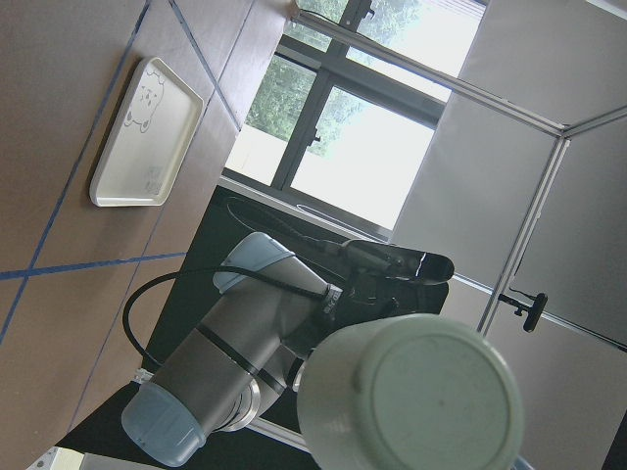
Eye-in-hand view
Q1. Estimate depth: the surface at (x=110, y=311). (in centimetres)
A1. 90.1

Q2. What distance is the surface at (x=234, y=130) from the camera at, in centimetres?
A2. 128.7

Q3. What's the distance from my viewpoint to the surface at (x=68, y=238), in centimetres?
A3. 61.3

Q4. Estimate the camera's range to the surface at (x=155, y=156). (in centimetres)
A4. 78.9

Q5. Give the depth of the surface at (x=147, y=79) relative to the camera. (in centimetres)
A5. 64.2

Q6. What's the spatial distance between the surface at (x=109, y=122) and the surface at (x=234, y=130), in centimetres?
A6. 71.4

Q7. What's the depth to the surface at (x=3, y=213), in centimetres?
A7. 46.0

Q8. For the log: distance between the surface at (x=147, y=79) and the surface at (x=110, y=311), in centimetres?
A8. 48.2

